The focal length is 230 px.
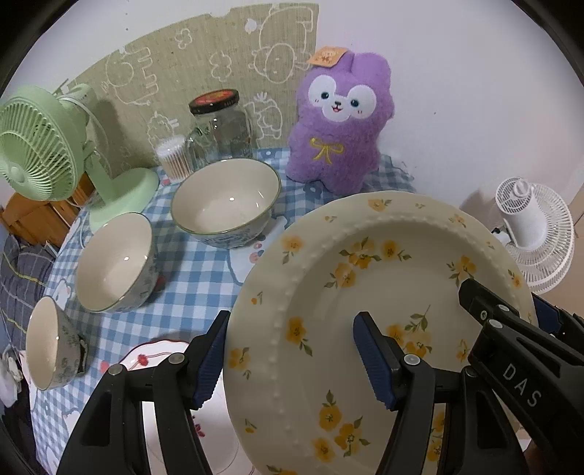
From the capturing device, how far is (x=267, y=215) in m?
0.220

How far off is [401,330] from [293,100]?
1.177 feet

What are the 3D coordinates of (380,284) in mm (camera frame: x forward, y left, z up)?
(129, -52, -18)

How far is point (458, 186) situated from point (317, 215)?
530 millimetres

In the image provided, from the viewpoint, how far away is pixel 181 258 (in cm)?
26.4

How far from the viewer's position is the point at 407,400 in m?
0.052

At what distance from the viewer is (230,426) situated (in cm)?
15.8

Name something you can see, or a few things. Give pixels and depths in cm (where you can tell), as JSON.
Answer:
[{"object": "cotton swab box", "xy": [173, 157], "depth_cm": 30.4}, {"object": "glass jar", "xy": [223, 124]}, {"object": "purple plush toy", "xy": [339, 124], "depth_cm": 24.4}, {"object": "green fan", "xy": [47, 146]}]

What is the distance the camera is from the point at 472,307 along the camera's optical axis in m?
0.099

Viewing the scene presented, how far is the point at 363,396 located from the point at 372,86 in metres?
0.323

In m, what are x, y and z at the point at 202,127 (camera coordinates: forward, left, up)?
(0.252, 0.127, 0.174)

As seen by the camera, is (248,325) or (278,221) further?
(278,221)

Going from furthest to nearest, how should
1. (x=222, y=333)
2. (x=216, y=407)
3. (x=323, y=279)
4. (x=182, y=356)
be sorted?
(x=216, y=407), (x=323, y=279), (x=222, y=333), (x=182, y=356)

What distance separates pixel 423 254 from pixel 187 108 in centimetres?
40.7

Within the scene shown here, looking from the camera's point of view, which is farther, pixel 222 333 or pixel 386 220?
pixel 386 220

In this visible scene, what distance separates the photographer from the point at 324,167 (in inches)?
11.26

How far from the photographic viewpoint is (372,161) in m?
0.279

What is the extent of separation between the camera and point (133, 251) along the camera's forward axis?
0.227m
